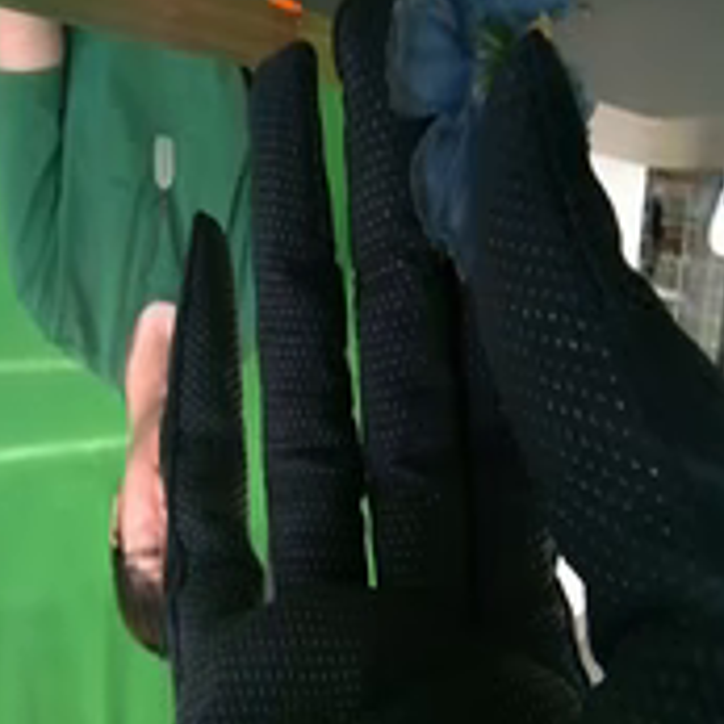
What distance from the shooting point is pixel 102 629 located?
1174 mm

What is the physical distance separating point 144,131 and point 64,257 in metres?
0.140

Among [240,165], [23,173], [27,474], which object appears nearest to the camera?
[23,173]

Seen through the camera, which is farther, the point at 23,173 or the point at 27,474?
the point at 27,474

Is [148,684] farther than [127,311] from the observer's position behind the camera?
Yes

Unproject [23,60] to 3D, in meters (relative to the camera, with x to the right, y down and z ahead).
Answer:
(-0.413, -0.206, 0.575)

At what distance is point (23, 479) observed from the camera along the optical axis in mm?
1053

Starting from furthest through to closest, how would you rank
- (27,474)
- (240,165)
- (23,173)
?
(27,474) → (240,165) → (23,173)

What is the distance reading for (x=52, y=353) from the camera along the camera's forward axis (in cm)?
105.2

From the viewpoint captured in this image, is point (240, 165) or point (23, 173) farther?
point (240, 165)

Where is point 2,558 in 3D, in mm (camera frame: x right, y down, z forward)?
(-806, 248, 1050)

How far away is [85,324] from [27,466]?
0.572 m

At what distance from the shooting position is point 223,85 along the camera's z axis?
693 mm

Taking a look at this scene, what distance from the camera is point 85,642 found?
1158mm

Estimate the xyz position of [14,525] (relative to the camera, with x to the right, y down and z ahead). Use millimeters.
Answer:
(-781, 207, 1055)

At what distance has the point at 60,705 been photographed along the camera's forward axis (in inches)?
44.90

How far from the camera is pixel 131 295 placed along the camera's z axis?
0.663m

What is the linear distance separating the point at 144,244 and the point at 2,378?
1.960ft

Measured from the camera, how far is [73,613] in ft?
3.726

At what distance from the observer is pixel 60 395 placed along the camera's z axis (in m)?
1.069

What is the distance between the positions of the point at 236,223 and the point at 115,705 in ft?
2.934

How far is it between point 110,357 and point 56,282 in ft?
0.283

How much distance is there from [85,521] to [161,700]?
0.350 metres
